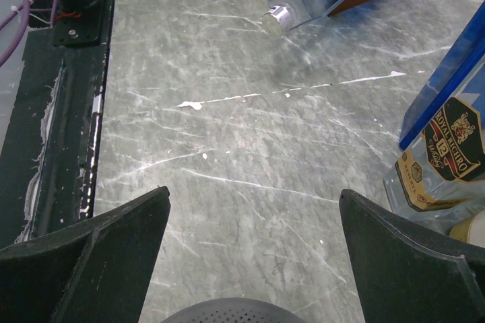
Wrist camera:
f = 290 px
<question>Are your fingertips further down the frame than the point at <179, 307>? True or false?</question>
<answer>false</answer>
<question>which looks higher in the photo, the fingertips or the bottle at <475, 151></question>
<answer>the bottle at <475, 151></answer>
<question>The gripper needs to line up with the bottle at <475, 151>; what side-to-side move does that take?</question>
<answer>6 in to the right</answer>
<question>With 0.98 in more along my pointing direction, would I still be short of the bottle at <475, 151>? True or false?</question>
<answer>true</answer>
